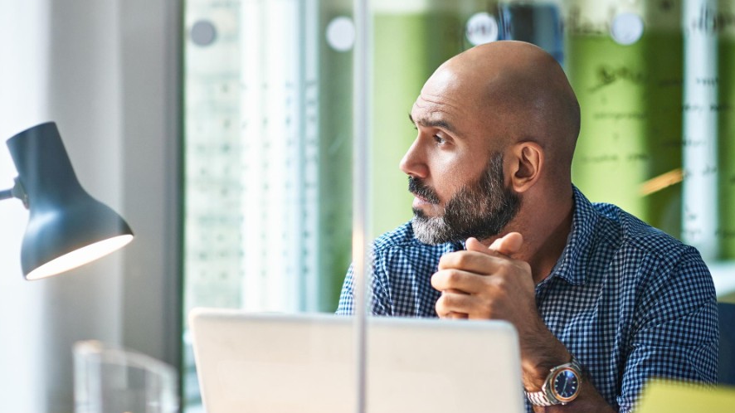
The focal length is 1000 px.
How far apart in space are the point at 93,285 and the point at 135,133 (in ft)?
1.02

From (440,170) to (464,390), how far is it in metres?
0.88

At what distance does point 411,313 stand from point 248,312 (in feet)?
2.57

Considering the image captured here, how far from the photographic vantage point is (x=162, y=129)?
197 cm

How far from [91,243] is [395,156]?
180cm

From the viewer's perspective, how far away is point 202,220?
292cm

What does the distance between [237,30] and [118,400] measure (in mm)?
2281

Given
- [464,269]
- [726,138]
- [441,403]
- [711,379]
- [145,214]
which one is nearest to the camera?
[441,403]

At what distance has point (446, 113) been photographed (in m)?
1.80

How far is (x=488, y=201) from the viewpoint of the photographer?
183 cm

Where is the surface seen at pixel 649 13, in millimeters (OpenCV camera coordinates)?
(817, -559, 2922)

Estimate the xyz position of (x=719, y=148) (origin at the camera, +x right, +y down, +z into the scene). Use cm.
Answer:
(100, -17, 287)

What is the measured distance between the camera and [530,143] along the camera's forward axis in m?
1.81

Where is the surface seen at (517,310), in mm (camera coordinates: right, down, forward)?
(199, 139, 1342)

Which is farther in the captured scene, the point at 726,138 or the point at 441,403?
the point at 726,138

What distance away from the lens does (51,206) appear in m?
1.25

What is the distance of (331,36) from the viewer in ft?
10.1

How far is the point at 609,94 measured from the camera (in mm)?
2956

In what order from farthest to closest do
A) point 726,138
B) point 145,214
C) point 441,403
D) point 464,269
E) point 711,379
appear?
point 726,138, point 145,214, point 711,379, point 464,269, point 441,403

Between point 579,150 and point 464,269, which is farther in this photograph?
point 579,150

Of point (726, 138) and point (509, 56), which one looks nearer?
point (509, 56)

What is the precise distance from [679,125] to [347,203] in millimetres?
992

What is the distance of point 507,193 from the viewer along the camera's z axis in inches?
71.6
